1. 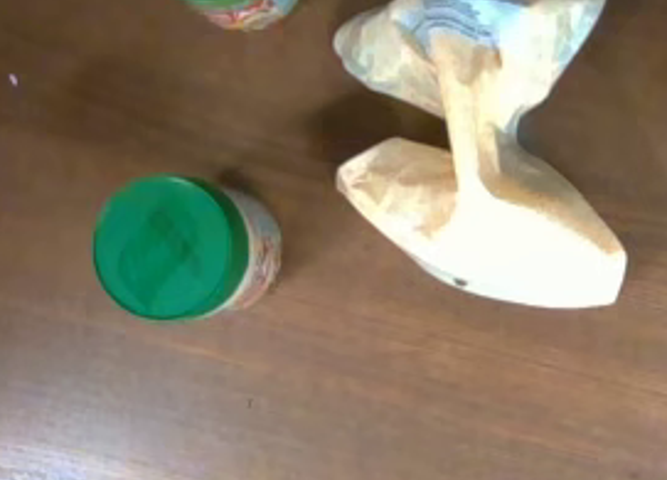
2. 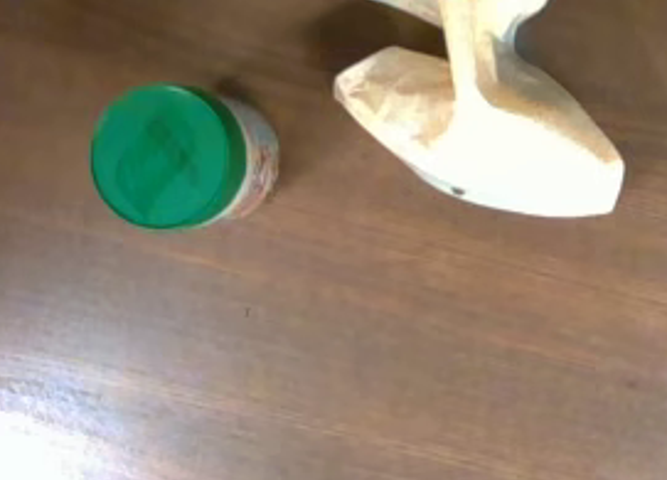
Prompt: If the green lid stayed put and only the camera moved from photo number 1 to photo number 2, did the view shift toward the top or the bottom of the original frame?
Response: the bottom

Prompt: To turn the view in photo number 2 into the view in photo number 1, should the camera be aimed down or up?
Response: up

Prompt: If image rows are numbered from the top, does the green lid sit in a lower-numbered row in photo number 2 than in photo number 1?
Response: yes

